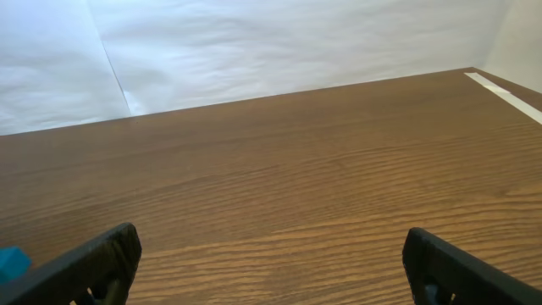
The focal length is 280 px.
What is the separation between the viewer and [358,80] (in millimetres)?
638

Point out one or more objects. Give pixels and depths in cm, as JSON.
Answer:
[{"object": "pale strip", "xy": [504, 91], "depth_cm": 53.8}, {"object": "white wall", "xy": [295, 42], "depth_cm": 56.9}]

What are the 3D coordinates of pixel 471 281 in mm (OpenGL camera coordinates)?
(48, -30, -66)

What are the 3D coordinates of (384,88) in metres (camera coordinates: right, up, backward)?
(0.248, 0.148, -0.607)

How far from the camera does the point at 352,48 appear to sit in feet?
1.944

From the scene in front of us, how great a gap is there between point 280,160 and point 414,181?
18.5 cm

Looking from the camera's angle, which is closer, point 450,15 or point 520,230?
point 520,230

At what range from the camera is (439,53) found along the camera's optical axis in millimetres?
629

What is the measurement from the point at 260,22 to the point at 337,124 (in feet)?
0.825

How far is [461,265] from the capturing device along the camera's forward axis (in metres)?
0.070

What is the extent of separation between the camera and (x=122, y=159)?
46.5 cm

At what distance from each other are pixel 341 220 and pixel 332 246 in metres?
0.038

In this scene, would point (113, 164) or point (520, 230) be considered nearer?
point (520, 230)

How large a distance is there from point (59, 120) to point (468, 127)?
798 mm

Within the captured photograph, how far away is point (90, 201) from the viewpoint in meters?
0.384

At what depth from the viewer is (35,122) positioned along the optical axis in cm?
59.0

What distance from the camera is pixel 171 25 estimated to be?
52.0 cm

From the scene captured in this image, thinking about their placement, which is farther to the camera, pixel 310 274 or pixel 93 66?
pixel 93 66
